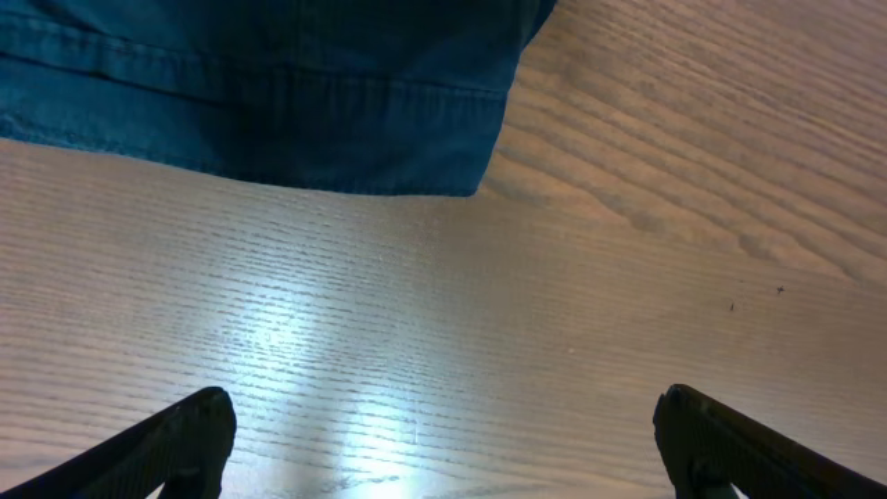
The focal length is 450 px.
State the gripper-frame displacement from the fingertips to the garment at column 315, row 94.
The garment at column 315, row 94 is 0.04 metres left, 0.05 metres up and 0.08 metres forward.

